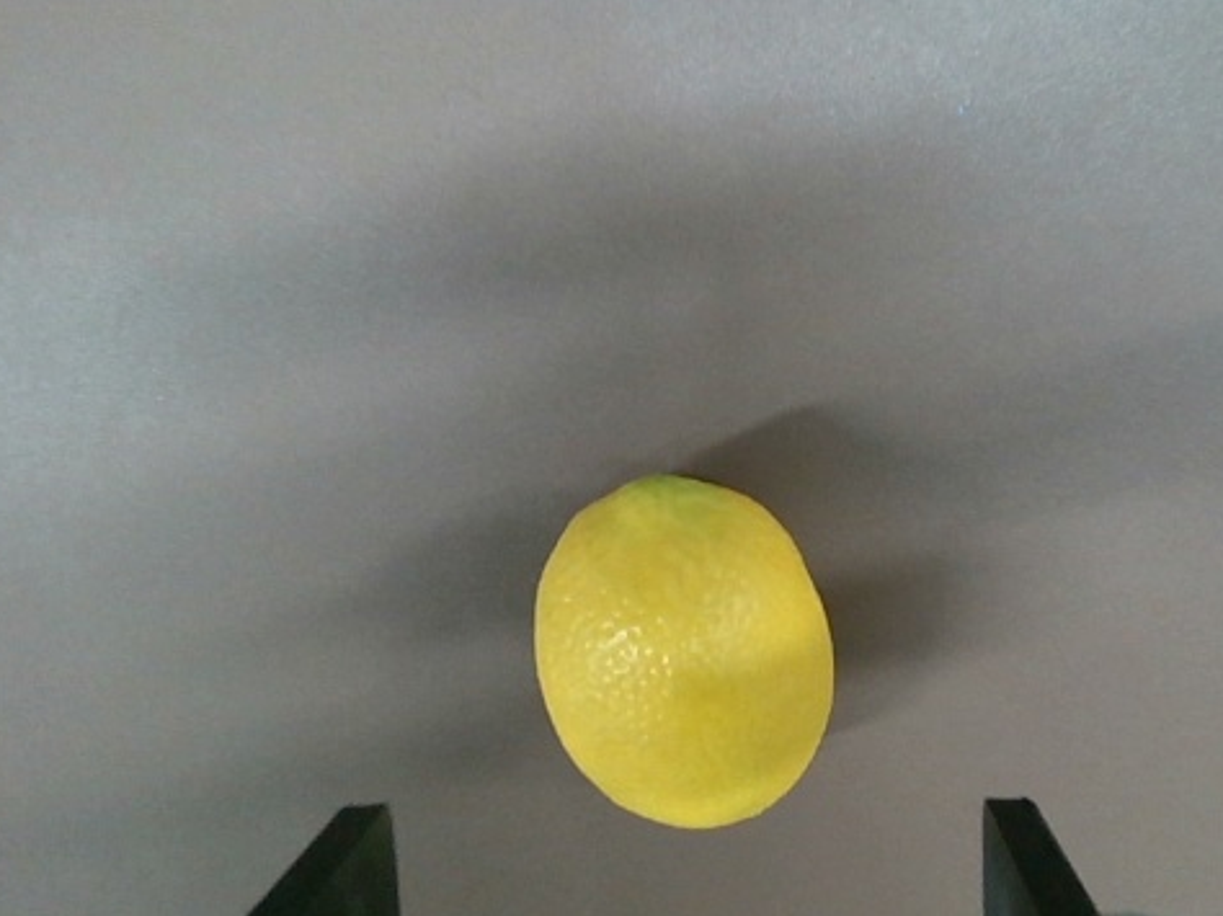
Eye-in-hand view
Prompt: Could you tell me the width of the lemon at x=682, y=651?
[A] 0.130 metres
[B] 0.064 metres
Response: [B]

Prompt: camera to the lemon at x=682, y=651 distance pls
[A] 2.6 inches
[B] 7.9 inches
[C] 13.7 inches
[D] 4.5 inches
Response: [B]

